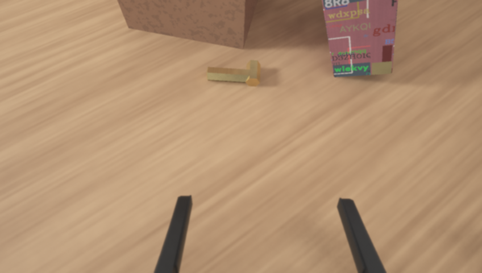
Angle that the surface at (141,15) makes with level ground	90 deg
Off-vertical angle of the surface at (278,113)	90 deg
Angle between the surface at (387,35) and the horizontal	90 deg
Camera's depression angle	63 deg
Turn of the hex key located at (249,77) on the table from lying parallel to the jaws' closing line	3 deg
